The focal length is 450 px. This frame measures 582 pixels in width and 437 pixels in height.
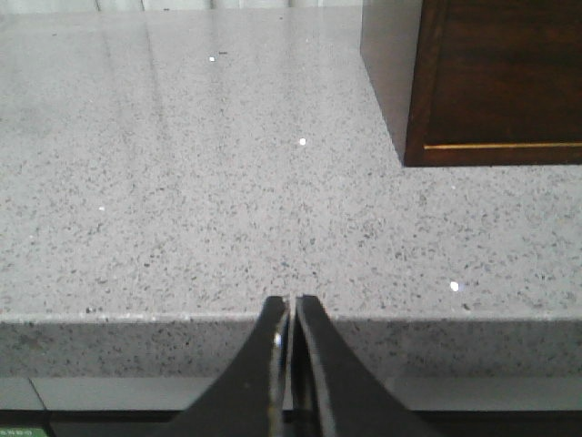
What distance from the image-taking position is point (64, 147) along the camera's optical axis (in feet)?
1.070

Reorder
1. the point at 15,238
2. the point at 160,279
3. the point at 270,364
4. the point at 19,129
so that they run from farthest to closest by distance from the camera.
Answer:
the point at 19,129
the point at 15,238
the point at 160,279
the point at 270,364

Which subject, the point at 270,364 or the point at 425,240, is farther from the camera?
the point at 425,240

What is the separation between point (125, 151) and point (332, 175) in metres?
0.149

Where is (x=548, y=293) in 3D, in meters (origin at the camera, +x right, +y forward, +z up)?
(0.107, 0.189, -0.039)

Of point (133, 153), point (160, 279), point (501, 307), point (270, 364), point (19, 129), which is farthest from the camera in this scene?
point (19, 129)

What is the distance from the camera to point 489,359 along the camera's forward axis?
0.626 feet

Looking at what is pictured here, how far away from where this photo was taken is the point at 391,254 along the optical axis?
21.3 centimetres

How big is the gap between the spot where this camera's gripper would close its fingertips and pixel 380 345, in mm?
87

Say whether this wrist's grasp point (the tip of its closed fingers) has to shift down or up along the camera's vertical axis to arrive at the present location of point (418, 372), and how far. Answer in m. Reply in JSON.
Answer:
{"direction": "down", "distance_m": 0.042}

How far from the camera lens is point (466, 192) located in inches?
9.94

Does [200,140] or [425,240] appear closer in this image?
[425,240]

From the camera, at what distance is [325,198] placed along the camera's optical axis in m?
0.255

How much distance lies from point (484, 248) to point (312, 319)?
14.4cm

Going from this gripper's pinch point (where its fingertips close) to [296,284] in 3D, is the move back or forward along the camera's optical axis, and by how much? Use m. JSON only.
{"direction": "forward", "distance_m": 0.083}

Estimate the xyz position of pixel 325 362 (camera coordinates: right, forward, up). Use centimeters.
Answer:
(0.6, 8.1, -2.9)

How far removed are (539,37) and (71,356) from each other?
275 millimetres

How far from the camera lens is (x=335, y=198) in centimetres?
25.5

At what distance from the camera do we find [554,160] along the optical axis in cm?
27.0

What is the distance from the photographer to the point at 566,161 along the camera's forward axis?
10.61 inches

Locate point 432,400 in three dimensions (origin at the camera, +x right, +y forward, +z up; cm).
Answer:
(6.5, 20.9, -9.2)

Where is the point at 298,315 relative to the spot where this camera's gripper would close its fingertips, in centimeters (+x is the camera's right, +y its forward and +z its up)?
(0.2, -1.7, 0.7)

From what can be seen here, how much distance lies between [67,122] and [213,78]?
0.469 ft

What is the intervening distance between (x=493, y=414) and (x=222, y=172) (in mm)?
197

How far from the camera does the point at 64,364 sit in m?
0.204

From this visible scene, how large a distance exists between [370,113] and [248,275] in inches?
7.83

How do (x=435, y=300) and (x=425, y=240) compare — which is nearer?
(x=435, y=300)
